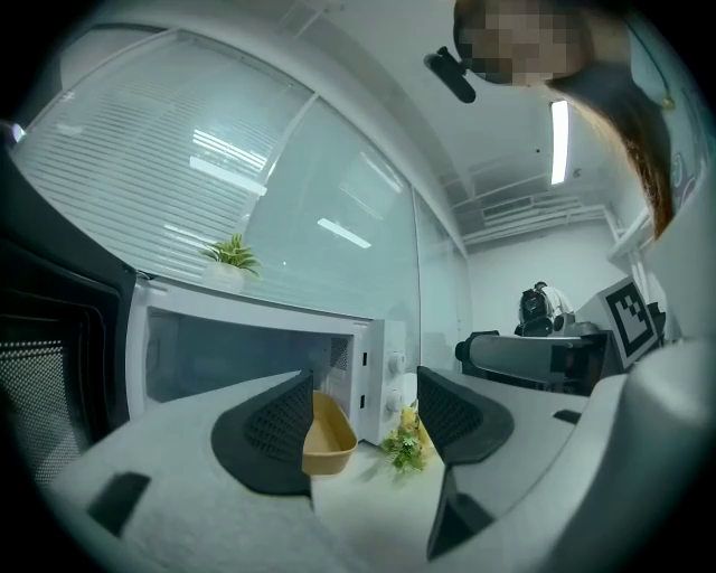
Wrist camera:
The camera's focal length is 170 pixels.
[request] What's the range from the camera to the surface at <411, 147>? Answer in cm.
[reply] 170.7 cm
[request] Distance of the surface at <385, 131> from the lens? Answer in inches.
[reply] 48.4 in
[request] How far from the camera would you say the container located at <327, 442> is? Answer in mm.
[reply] 194 mm
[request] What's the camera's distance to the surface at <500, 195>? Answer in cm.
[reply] 227.9 cm
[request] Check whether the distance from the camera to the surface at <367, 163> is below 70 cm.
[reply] no
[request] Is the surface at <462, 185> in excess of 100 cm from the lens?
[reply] yes
